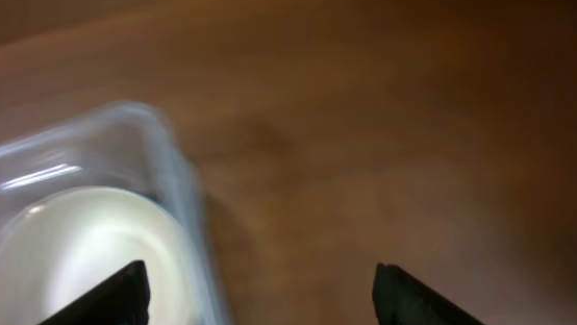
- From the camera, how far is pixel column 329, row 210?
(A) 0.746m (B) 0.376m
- (B)
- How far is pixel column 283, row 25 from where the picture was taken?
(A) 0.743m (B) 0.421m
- (B)
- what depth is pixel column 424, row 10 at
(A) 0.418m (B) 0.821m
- (A)
